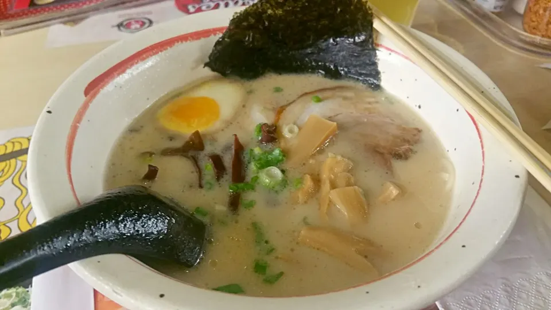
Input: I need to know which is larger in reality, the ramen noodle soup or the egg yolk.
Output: the ramen noodle soup
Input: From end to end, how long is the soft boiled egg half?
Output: 5.0 cm
